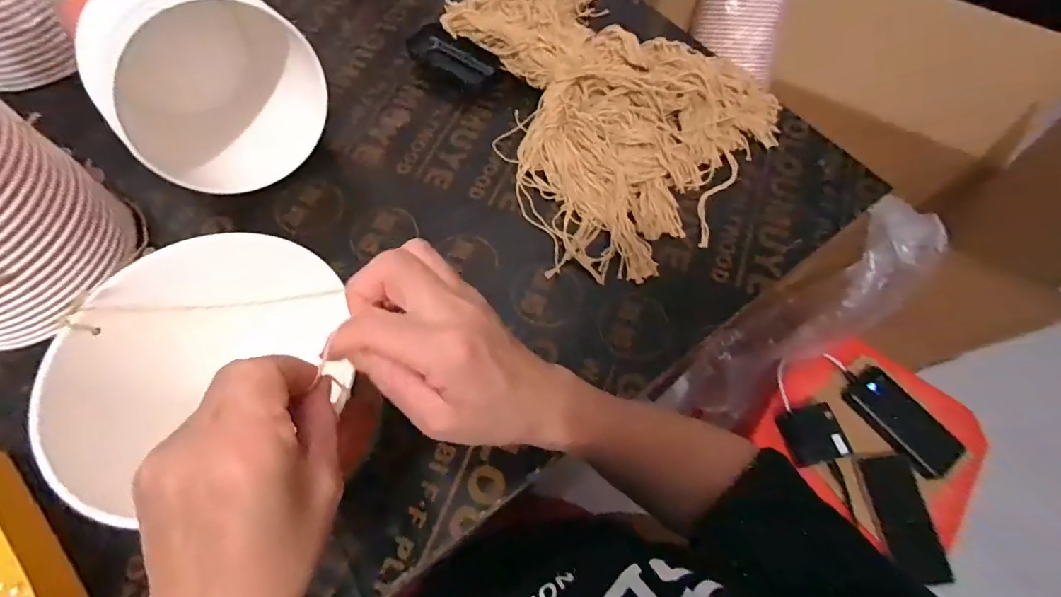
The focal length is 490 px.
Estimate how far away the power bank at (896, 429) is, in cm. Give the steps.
Opposite edges: (847, 374), (949, 472)
True size ≈ 20.8 cm
Size in the image = √((949 - 847)² + (472 - 374)²) = 141 px
Distance = focal length · true size / size in the image = 490 · 20.8 / 141 = 72.3 cm
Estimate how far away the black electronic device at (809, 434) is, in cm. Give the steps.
Opposite edges: (799, 405), (826, 463)
True size ≈ 9.1 cm
Size in the image = √((826 - 799)² + (463 - 405)²) = 64 px
Distance = focal length · true size / size in the image = 490 · 9.1 / 64 = 69.7 cm
